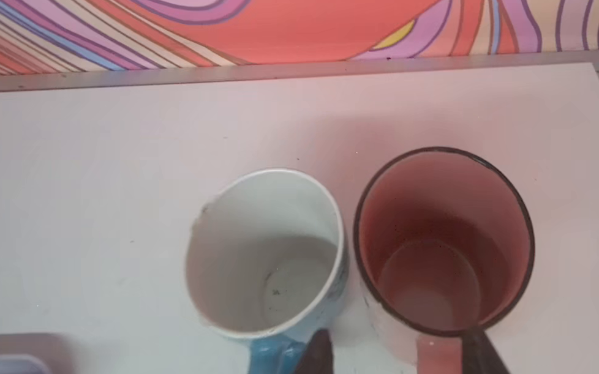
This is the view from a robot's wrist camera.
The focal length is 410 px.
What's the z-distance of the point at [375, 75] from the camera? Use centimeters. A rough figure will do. 39 centimeters from the camera.
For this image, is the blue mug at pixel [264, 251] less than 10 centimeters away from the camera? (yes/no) No.
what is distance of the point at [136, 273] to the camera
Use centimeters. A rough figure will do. The point at [136, 273] sits about 35 centimeters away.
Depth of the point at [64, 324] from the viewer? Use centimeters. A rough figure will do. It's about 35 centimeters away.
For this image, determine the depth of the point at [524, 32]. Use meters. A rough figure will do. It's about 0.37 meters away.
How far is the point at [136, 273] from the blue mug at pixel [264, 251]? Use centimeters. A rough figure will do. It comes to 11 centimeters.
